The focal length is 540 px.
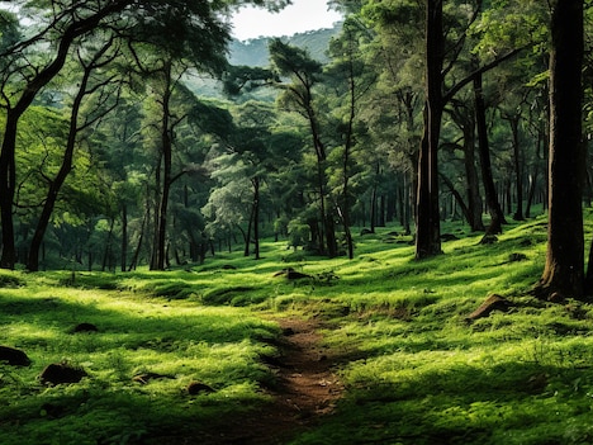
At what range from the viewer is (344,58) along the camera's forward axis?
1461 inches

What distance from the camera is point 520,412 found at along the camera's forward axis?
19.0 feet

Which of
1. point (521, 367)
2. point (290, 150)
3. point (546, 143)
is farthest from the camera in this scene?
point (290, 150)

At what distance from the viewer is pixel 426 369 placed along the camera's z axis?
324 inches

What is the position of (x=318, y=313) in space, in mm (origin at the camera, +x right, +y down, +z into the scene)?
(642, 2615, 15503)

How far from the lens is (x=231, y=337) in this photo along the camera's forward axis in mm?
11458

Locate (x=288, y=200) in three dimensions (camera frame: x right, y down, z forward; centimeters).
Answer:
(-78, -210, 5284)

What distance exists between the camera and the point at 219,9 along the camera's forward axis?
19.7 metres

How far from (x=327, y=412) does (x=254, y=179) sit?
1621 inches

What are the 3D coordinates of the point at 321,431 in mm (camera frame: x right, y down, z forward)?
(290, 2431, 6287)

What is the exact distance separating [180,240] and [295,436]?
49579 millimetres

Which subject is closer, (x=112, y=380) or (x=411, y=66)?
(x=112, y=380)

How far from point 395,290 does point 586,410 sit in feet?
33.9

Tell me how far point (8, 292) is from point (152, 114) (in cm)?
2238

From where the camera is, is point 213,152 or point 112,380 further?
point 213,152

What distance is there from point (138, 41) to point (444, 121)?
1098 inches

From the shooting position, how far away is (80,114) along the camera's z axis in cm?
4001

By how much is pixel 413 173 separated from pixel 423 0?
43.2 ft

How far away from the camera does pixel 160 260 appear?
107 ft

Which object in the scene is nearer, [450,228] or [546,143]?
[546,143]

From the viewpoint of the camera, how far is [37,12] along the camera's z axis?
2181cm

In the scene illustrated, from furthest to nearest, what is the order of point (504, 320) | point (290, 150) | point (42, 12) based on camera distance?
point (290, 150)
point (42, 12)
point (504, 320)

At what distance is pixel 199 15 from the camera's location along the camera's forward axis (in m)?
18.4
